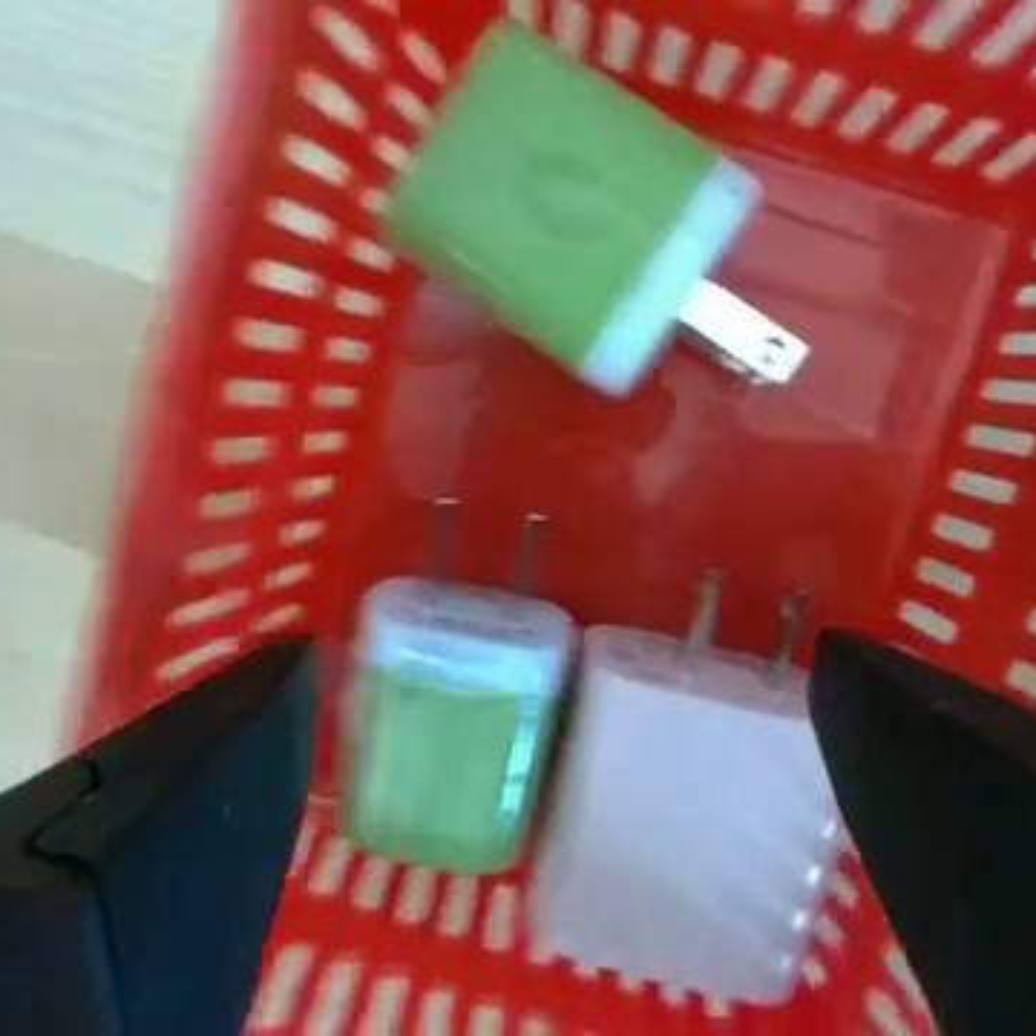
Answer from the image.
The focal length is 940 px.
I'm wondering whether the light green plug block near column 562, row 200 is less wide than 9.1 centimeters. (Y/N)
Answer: Y
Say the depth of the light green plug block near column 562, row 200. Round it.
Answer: 11 centimeters
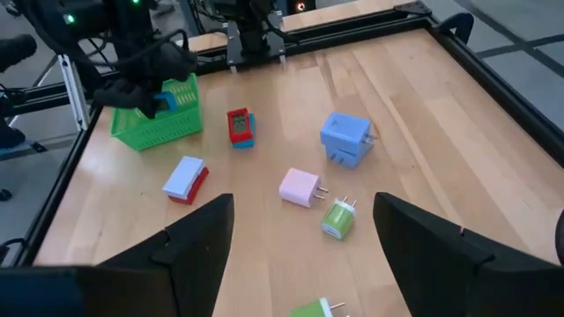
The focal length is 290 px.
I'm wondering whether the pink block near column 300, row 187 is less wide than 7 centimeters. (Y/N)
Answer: Y
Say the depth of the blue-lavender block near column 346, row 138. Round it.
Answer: 37 centimeters
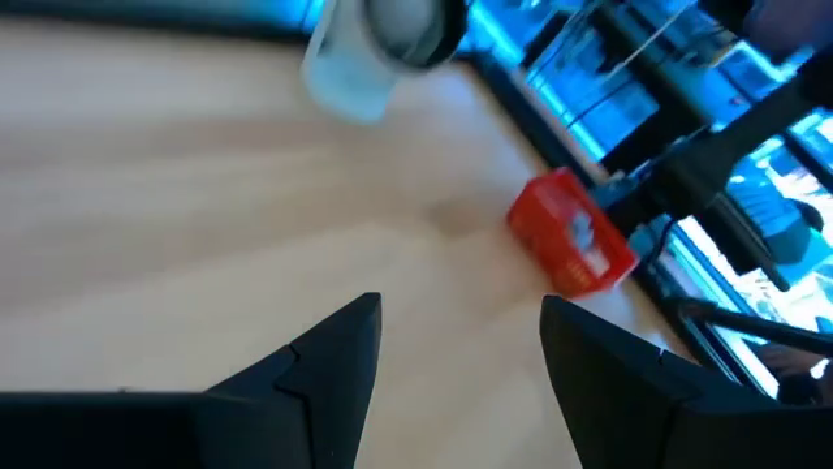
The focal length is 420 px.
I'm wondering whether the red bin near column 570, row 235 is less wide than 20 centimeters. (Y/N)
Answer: Y
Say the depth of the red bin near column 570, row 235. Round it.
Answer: 48 centimeters
